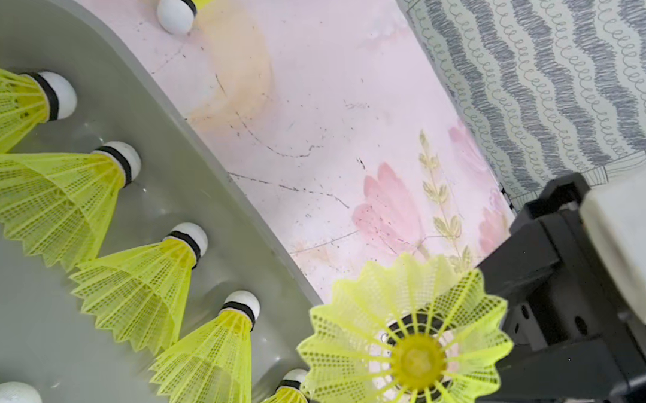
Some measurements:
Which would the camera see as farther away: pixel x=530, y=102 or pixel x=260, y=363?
Pixel x=530, y=102 is more distant.
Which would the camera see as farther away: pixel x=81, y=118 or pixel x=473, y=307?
Pixel x=81, y=118 is more distant.
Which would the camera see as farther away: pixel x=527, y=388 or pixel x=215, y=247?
Pixel x=215, y=247 is more distant.
